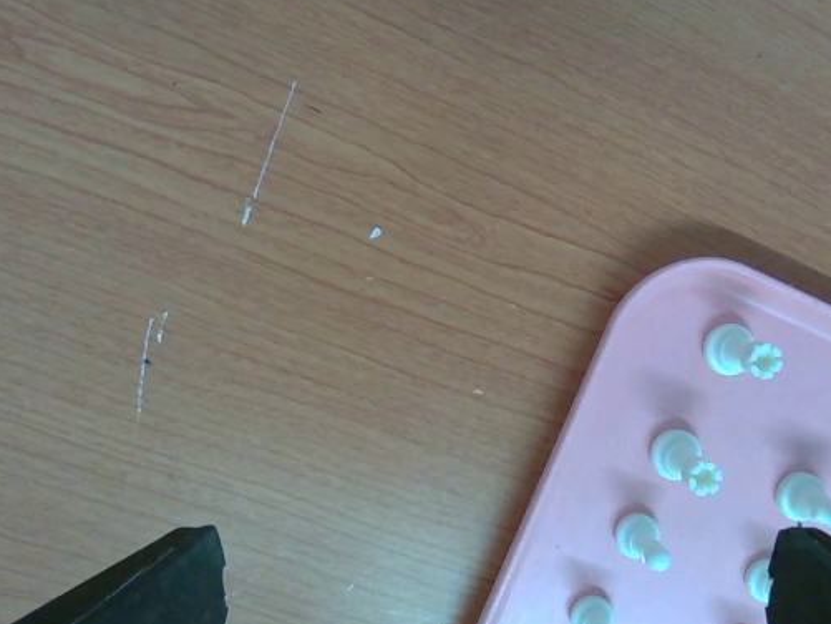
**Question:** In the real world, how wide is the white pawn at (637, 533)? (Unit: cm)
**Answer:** 1.4 cm

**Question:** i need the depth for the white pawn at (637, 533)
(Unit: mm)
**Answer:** 223 mm

